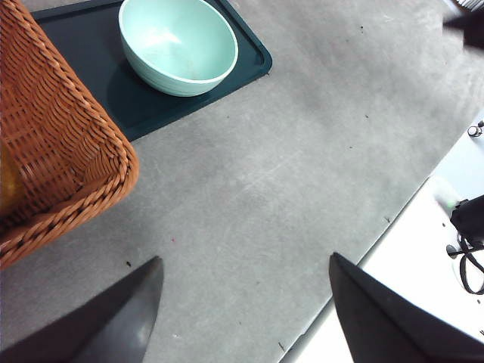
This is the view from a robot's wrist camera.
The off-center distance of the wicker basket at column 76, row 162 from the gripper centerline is 146 millimetres to the left.
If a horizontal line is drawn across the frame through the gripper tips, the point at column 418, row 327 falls below it.
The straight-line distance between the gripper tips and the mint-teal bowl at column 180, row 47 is 346 millimetres.
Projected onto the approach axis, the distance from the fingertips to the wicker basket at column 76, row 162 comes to 175 millimetres.
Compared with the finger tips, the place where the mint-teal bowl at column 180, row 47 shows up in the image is higher.
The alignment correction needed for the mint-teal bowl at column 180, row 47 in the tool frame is 80 millimetres to the left and 78 millimetres up.
